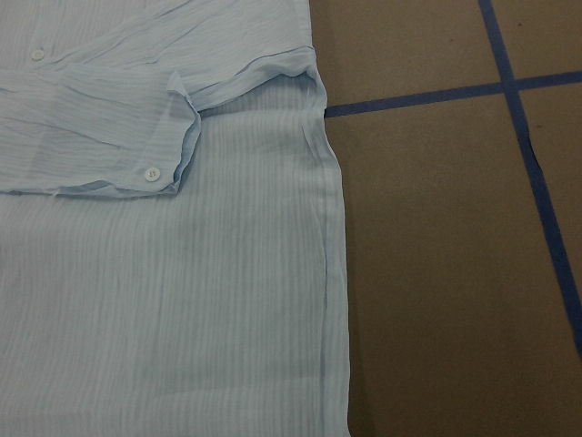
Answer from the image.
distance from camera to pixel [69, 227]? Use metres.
about 0.328 m

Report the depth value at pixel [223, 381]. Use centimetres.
about 27.2 cm

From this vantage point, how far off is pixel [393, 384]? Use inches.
about 10.1 in

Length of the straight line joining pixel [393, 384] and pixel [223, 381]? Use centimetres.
about 10.8 cm

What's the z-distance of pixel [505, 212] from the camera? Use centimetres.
about 28.3 cm

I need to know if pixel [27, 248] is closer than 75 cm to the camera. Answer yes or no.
yes

